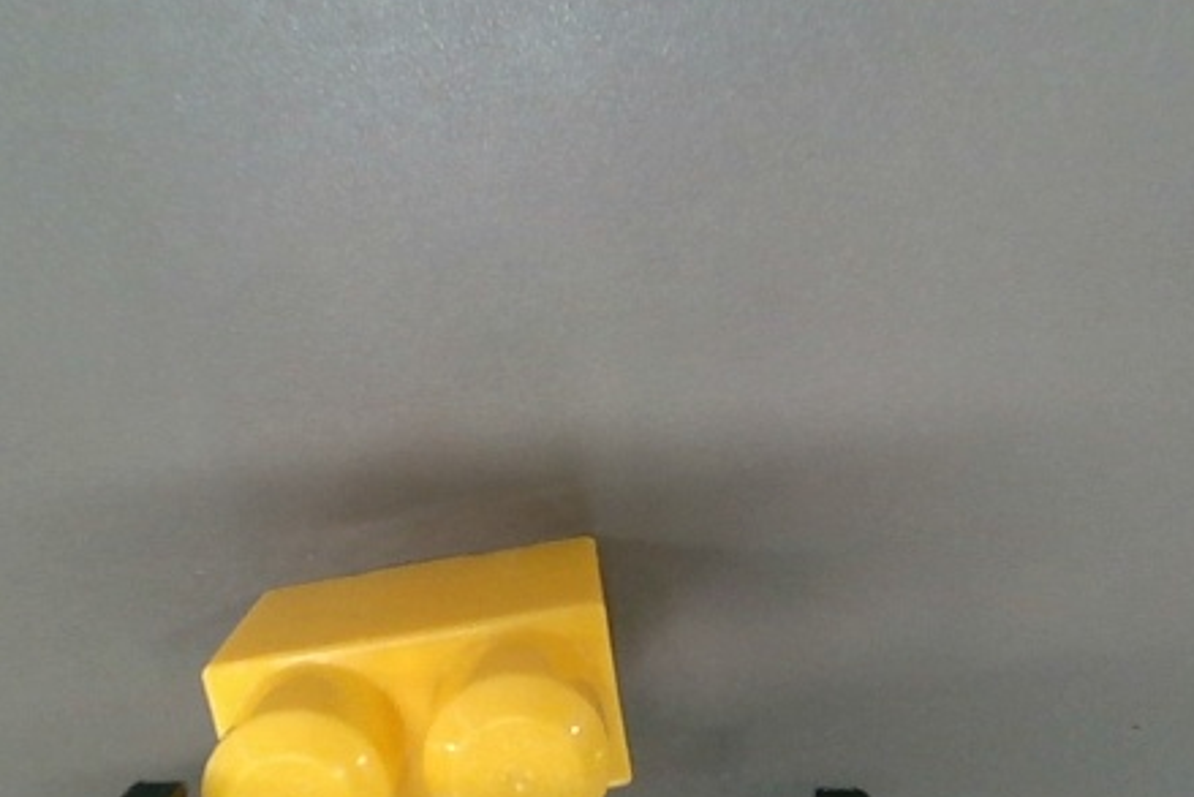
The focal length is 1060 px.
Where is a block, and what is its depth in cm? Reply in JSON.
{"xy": [444, 686], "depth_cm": 15.4}
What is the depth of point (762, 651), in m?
0.199
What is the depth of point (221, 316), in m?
0.185
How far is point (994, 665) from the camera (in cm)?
20.1
